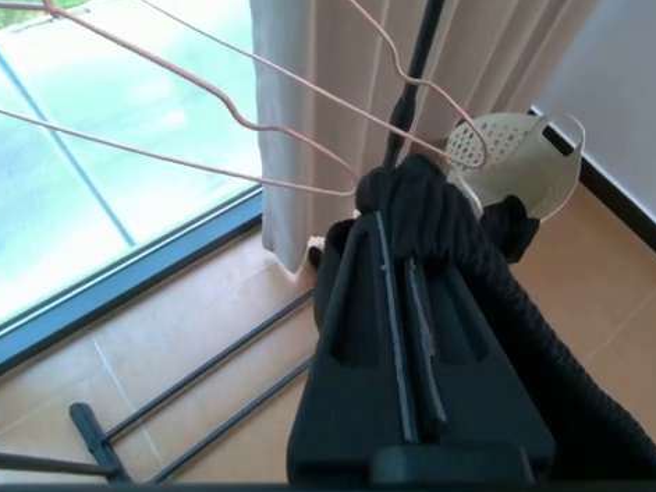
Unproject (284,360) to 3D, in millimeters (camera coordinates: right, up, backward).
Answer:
(-120, -322, -1294)

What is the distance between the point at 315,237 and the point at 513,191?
751 mm

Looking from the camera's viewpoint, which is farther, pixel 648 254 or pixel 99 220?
pixel 648 254

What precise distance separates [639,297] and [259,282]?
4.176 ft

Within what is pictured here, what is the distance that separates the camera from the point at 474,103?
129.9cm

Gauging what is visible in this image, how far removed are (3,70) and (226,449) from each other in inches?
37.12

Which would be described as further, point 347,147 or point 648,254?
point 648,254

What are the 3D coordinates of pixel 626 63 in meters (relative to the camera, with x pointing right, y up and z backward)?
(0.927, 0.569, -1.345)

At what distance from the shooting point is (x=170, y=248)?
1384 millimetres

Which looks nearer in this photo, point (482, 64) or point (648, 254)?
point (482, 64)

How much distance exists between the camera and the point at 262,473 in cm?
115.6

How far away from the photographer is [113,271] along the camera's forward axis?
1.331 metres

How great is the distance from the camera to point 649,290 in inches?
58.50

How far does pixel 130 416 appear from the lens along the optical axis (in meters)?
1.192

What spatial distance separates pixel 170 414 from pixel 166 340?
0.663ft

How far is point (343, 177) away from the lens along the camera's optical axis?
3.661 feet

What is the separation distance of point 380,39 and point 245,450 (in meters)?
1.022

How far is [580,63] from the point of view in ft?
4.789

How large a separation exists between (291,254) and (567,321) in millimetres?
911

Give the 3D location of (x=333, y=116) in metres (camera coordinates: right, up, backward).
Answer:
(0.013, 0.262, -0.922)

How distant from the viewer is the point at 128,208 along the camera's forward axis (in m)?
1.202
